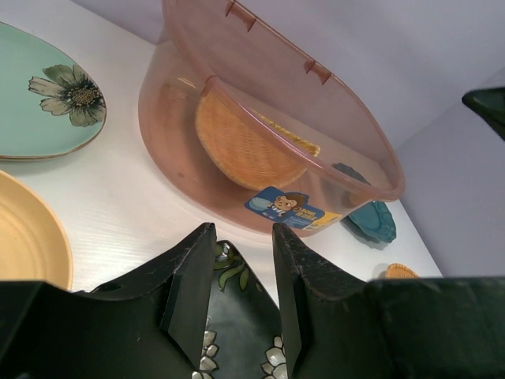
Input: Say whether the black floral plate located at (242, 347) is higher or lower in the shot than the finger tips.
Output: Lower.
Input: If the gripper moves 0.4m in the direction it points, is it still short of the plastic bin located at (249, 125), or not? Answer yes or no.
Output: No.
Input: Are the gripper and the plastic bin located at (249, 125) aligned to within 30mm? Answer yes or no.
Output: No.
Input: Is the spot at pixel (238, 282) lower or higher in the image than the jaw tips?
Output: Lower.
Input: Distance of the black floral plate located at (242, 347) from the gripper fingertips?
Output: 0.203m.
